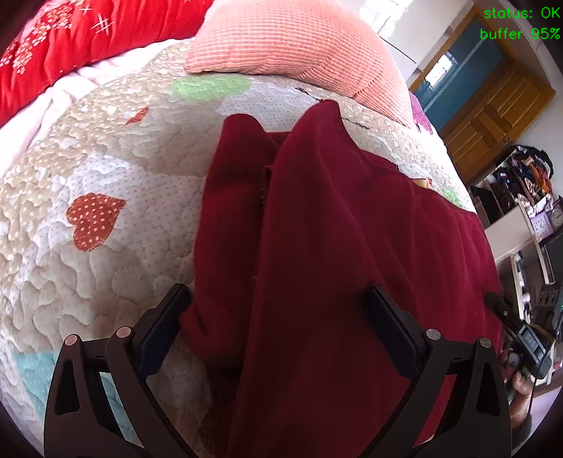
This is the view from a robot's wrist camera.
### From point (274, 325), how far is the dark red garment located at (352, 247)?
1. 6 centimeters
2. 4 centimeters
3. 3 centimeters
1.

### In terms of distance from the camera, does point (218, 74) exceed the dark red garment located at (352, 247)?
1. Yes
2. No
1.

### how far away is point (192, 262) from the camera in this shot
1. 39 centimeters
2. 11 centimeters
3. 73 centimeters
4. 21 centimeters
2.

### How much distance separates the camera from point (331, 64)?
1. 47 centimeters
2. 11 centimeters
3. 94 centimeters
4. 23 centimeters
4.

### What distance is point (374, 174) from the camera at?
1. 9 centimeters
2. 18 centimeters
2.

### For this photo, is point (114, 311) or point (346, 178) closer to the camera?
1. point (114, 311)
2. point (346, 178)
1.

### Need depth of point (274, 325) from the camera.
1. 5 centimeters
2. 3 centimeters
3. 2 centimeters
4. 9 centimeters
4.

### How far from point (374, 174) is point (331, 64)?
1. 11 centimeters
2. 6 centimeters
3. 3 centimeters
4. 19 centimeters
4.

